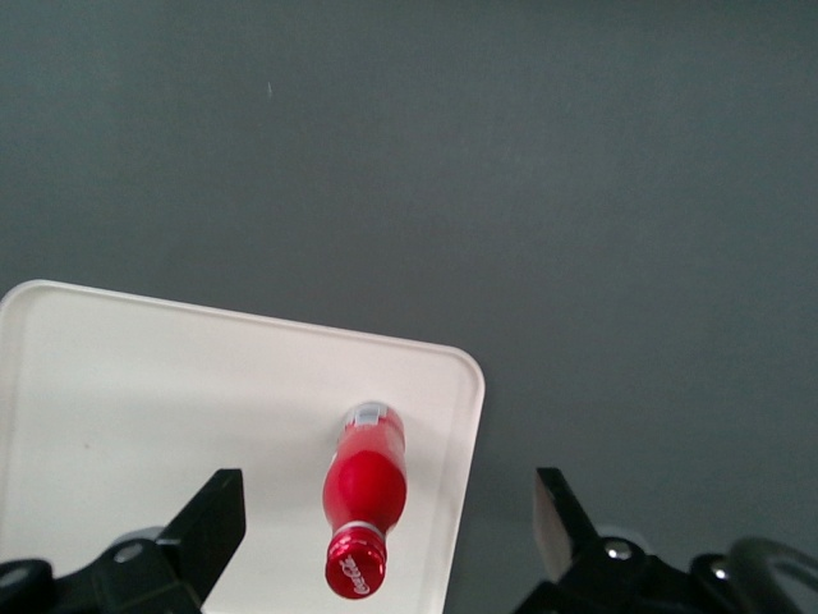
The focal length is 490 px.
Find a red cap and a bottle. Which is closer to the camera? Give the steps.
Red cap: at (355, 553), depth ~ 21.0 cm
Bottle: at (364, 486), depth ~ 25.1 cm
Comparison: 21.0 < 25.1
Answer: red cap
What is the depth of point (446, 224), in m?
0.372
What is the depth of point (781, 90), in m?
0.378
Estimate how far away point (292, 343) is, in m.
0.373
